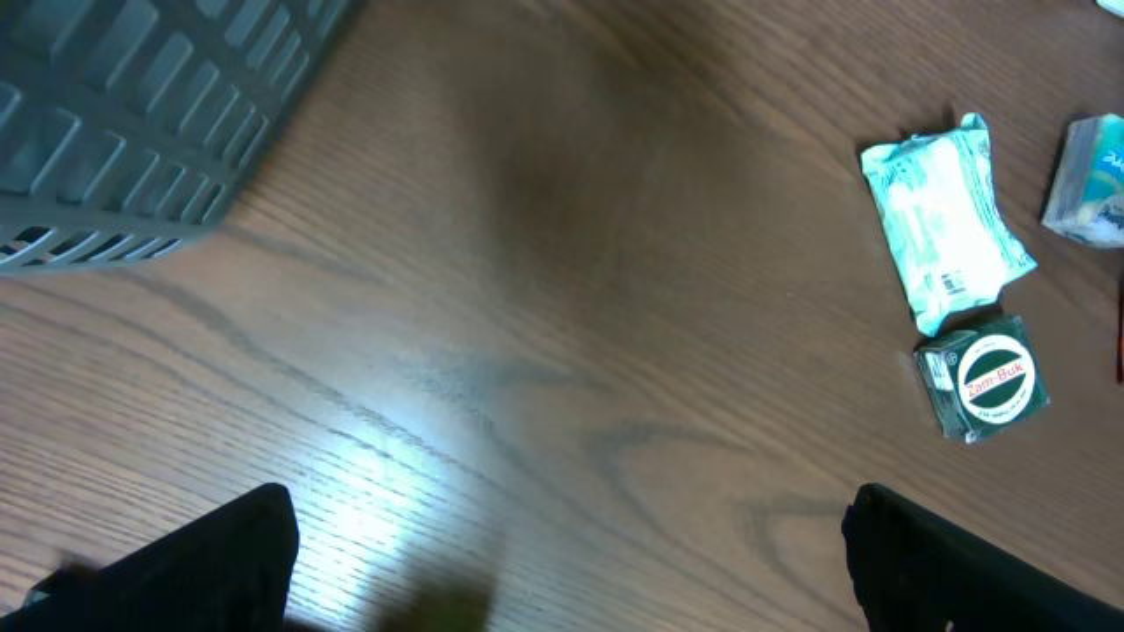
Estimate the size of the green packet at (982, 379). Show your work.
Actual size ≈ 7.0 cm
Opposite edges: (931, 399), (1034, 360)
Size in the image = √((1034 - 931)² + (399 - 360)²) = 110 px
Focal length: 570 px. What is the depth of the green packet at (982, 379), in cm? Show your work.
Depth = focal length × actual size / size in the image = 570 × 7.0 / 110 = 36.3 cm
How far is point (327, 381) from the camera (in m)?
0.318
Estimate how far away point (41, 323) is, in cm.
29.6
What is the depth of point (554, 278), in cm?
33.5
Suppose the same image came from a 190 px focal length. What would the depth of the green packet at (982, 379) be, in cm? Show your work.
Depth = focal length × actual size / size in the image = 190 × 7.0 / 110 = 12.1 cm
